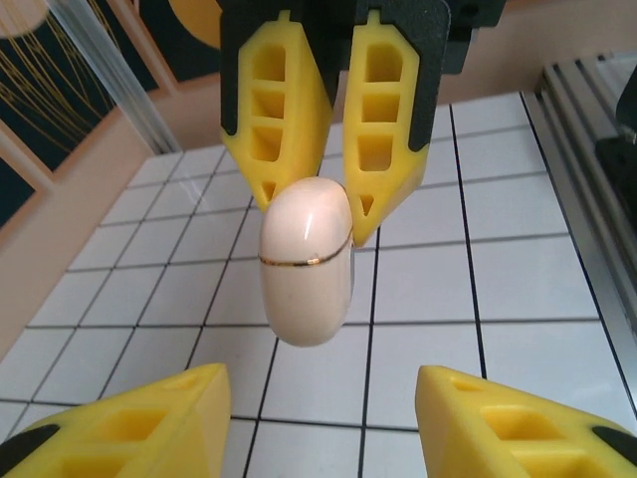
* **3D dist pixel (119,224) to pixel (449,420) (mm):** 702
* **pixel (473,364) → pixel (177,188) length (mm):** 557
* **distant one of pixel (177,188), pixel (238,277):** pixel (177,188)
* **depth to pixel (473,364) (mm):** 340
* **pixel (449,420) vs pixel (412,422) farther:** pixel (412,422)
* **distance from camera to pixel (119,224) (mm):** 670
